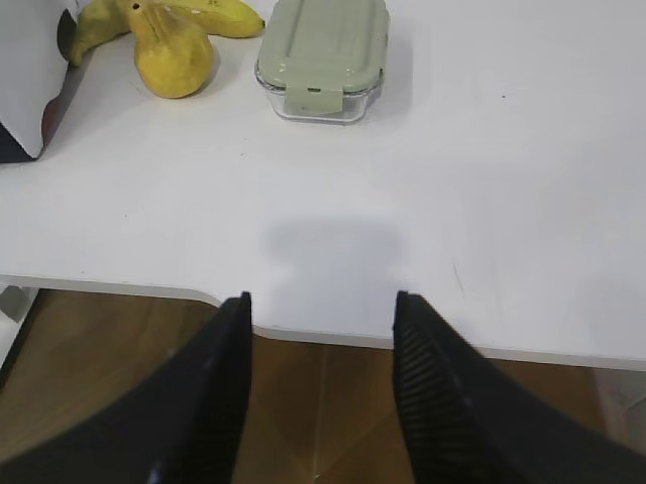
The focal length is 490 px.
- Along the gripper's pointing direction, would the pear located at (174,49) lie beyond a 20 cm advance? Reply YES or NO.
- YES
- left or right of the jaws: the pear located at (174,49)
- left
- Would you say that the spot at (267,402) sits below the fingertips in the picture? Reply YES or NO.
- YES
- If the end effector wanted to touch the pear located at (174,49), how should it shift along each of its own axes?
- 11.7 cm left; 3.2 cm up; 34.9 cm forward
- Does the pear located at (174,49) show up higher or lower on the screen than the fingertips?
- higher
